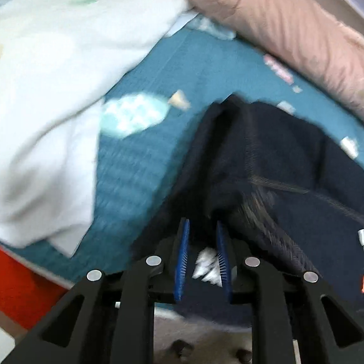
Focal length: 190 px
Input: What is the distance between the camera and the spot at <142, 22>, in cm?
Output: ~23.1 centimetres
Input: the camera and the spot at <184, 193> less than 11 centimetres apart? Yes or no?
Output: No
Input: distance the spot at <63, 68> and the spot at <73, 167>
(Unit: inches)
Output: ~4.2 inches
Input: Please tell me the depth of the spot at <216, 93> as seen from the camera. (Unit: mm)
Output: ~267 millimetres
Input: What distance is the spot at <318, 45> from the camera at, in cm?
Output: ~30.0 centimetres
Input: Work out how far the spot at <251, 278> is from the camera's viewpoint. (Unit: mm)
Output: ~68 millimetres
